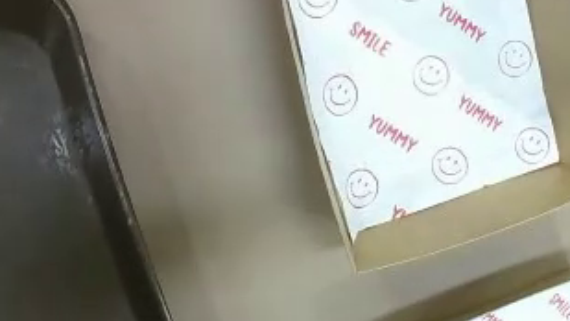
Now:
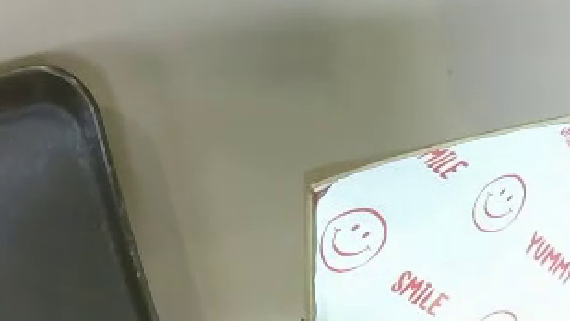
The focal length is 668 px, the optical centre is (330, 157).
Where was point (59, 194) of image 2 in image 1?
[25, 139]
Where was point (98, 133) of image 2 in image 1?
[71, 58]
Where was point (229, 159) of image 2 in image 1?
[225, 82]
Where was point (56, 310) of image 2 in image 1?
[26, 288]
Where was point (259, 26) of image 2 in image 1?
out of view
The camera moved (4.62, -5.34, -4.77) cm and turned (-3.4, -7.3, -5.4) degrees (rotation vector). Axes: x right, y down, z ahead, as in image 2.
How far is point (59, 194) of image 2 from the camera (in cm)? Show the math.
Match in image 1: (25, 139)
Lens distortion: too large to triangulate
Estimated depth ~ 32.7 cm
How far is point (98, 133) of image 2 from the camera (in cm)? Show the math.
Match in image 1: (71, 58)
Lens distortion: too large to triangulate
Estimated depth ~ 31.9 cm
